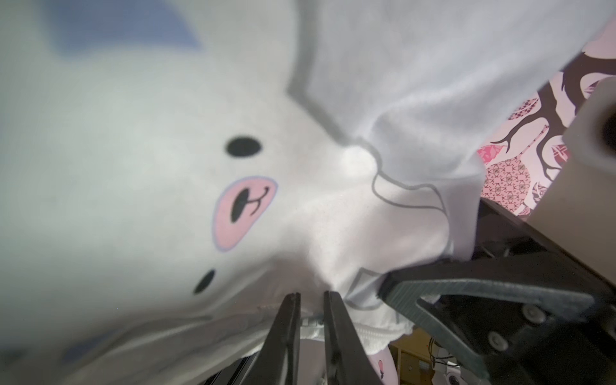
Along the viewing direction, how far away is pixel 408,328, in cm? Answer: I'd say 12 cm.
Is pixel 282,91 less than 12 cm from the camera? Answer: yes
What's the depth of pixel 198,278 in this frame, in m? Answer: Somewhere near 0.07 m.
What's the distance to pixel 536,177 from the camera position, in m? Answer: Roughly 0.44 m.
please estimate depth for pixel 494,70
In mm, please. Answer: I'd say 53 mm.
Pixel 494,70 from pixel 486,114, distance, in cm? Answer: About 1 cm.
